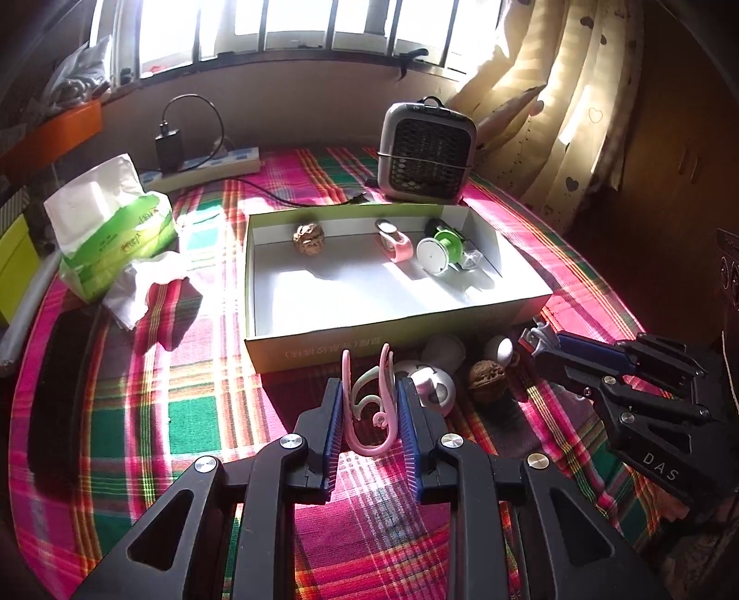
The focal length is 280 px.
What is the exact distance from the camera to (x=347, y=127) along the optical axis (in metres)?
0.524

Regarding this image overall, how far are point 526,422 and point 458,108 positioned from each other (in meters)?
0.623

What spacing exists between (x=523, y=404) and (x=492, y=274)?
5.48 inches

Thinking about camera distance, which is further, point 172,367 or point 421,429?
point 172,367

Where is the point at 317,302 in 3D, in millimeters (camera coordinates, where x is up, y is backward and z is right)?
(9, -214, -39)

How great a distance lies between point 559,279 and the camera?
0.952ft

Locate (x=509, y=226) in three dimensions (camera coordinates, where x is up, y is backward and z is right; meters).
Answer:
(0.125, -0.358, 0.200)

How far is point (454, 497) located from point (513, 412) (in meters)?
0.136

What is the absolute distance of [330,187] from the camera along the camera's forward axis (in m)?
0.362

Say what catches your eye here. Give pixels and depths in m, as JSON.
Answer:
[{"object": "box", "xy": [324, 355], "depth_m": 0.171}, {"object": "loose walnut", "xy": [487, 375], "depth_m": 0.163}]

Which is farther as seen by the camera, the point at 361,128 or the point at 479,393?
the point at 361,128

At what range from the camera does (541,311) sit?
0.244m

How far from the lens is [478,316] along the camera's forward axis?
190 millimetres

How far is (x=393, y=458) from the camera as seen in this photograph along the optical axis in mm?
146

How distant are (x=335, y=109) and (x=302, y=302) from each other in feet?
1.658

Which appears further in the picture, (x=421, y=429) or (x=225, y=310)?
(x=225, y=310)

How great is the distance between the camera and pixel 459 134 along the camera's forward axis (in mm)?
277

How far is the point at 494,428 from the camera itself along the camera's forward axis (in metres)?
0.163
